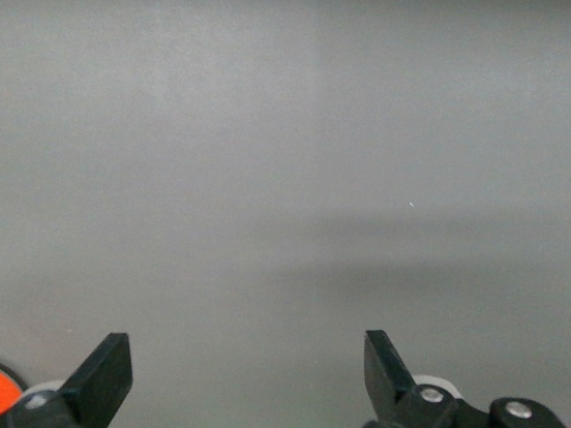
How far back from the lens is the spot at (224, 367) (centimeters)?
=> Maybe 63.1 centimeters.
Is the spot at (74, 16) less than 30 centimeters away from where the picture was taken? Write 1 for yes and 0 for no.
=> 0
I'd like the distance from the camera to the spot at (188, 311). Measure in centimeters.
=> Roughly 60.8 centimeters from the viewpoint.
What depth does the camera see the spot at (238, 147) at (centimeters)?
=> Looks like 55.3 centimeters.
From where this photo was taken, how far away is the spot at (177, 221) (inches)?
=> Roughly 22.7 inches from the viewpoint.
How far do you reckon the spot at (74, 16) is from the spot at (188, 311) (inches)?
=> Looks like 17.3 inches.
